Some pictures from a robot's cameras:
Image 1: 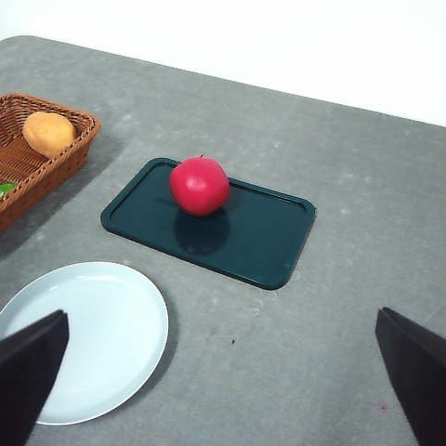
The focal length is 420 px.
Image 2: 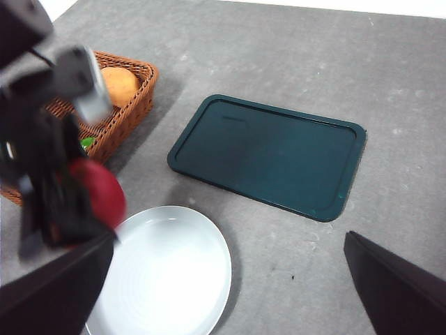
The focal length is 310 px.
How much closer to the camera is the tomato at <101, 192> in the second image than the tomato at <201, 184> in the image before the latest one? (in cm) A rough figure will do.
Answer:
26 cm
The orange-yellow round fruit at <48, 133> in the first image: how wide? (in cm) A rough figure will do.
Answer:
7 cm
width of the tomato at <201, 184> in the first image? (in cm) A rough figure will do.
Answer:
8 cm
